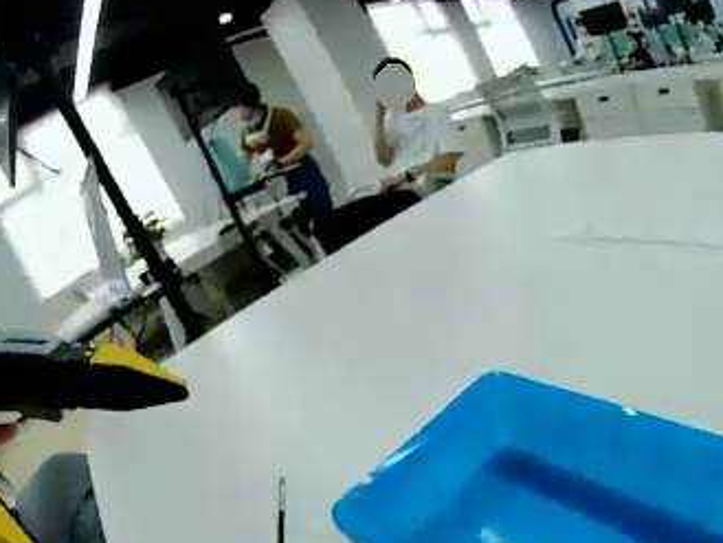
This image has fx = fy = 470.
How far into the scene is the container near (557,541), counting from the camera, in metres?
0.182 metres, roughly.
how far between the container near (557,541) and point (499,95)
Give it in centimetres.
Roughly 302.4 centimetres in a straight line.
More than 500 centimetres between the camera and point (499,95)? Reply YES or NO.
NO
